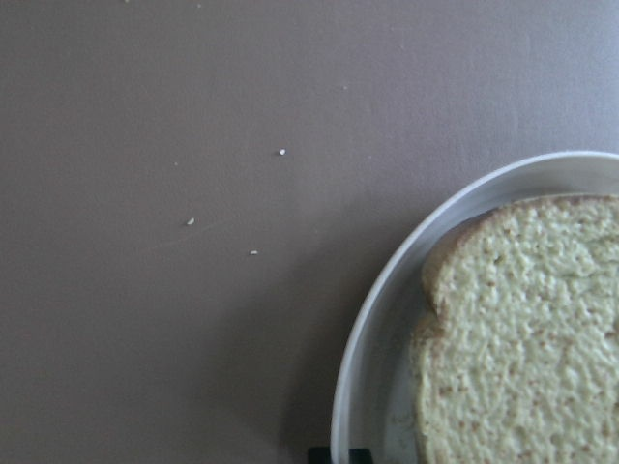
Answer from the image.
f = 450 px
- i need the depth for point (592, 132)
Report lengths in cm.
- 20.0 cm
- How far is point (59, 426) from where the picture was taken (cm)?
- 14.9 cm
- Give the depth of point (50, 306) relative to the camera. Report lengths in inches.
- 5.8 in
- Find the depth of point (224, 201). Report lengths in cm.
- 16.2 cm
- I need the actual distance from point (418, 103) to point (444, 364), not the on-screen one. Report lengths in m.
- 0.101 m
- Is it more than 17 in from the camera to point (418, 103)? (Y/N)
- N
